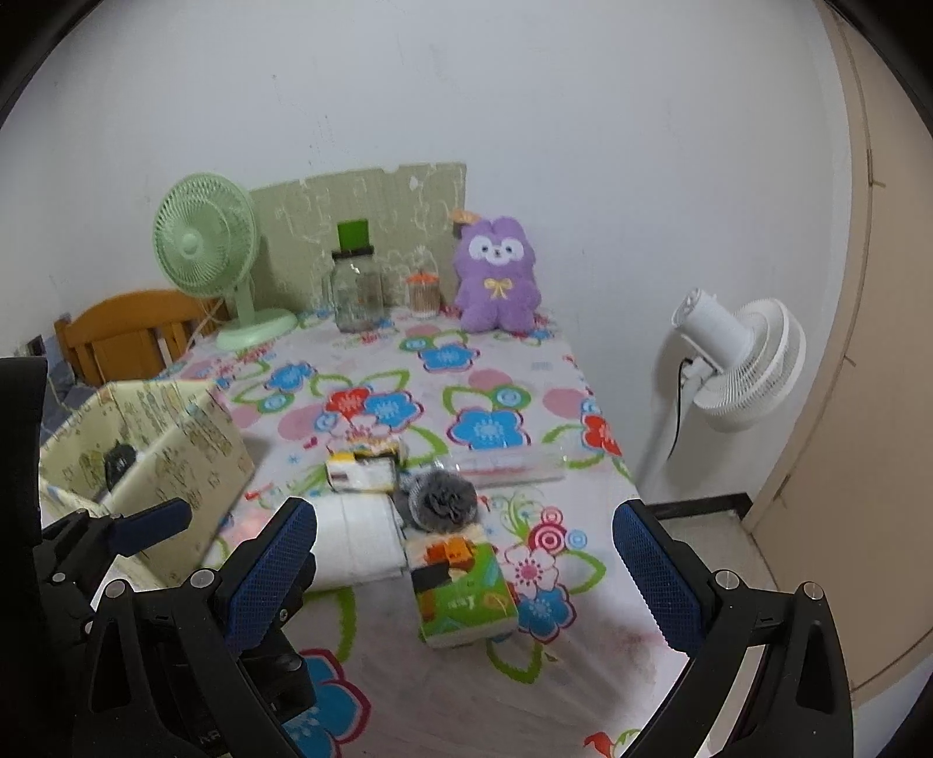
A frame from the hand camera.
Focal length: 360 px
If the picture stays fixed, which way must the frame move to put the white fan at x=746, y=367 in the centre, left or right? -> right
In image terms, which way, right or left, should the gripper shift to go from the green desk fan at x=205, y=230 over to the purple plush rabbit? -> right
Which way, right or left, would the purple plush rabbit travel in the picture if someone kicked it straight away from the green desk fan at x=205, y=230? -> right
